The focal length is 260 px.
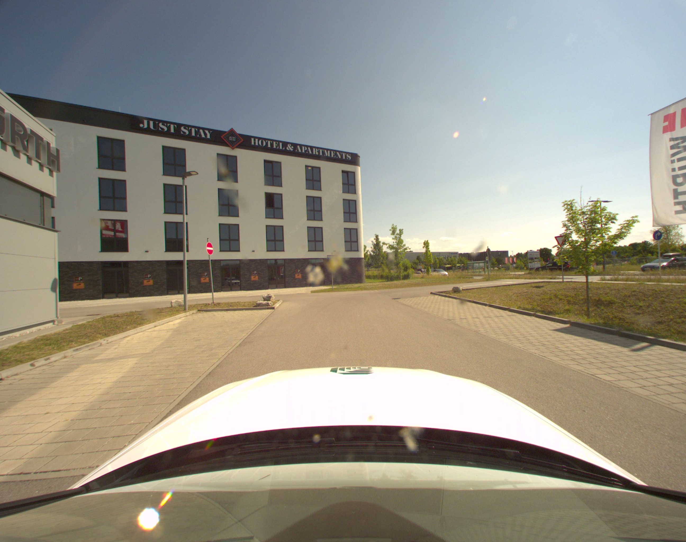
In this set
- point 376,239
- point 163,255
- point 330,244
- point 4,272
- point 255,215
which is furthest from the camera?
point 376,239

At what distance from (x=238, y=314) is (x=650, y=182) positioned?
49.2 feet

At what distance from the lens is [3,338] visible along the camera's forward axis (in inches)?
270

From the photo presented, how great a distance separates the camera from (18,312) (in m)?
7.28

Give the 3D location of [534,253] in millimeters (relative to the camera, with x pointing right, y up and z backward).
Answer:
(28186, 2419, -38725)

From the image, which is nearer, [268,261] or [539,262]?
[268,261]

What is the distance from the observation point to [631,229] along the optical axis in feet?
31.6

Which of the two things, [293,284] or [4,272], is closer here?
[4,272]

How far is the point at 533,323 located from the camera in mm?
7065

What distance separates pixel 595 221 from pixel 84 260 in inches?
1195

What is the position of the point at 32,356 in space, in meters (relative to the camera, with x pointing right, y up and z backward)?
(-5.99, -1.62, -4.87)

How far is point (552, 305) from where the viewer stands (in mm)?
12731

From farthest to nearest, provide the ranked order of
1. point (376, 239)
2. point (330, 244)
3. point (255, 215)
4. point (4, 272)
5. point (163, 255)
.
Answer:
point (376, 239) → point (330, 244) → point (255, 215) → point (163, 255) → point (4, 272)

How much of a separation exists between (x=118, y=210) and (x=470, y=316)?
1022 inches

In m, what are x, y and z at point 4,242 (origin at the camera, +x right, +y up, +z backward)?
(-9.24, 0.72, -6.92)

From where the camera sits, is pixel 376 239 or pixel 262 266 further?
pixel 376 239

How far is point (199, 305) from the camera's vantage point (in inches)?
501

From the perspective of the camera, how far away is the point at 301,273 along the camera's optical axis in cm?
2600

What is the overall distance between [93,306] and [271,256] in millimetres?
12823

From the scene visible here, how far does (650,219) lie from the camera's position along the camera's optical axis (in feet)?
28.0

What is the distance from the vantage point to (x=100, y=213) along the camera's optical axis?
64.6 ft

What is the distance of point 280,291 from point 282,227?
7122 millimetres

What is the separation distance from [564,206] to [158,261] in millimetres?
26938
